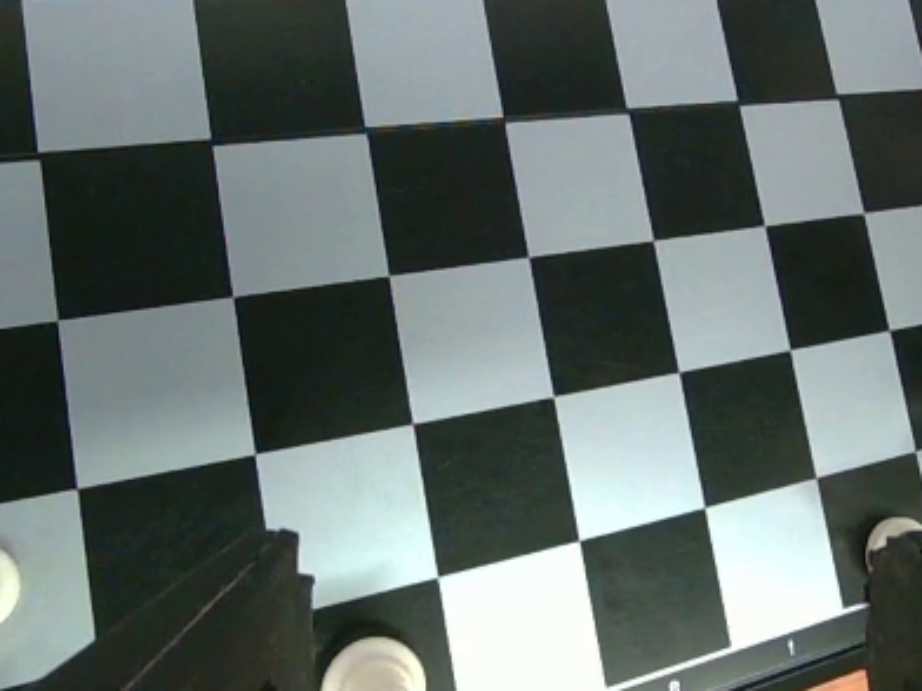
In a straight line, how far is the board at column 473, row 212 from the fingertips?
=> approximately 121 millimetres
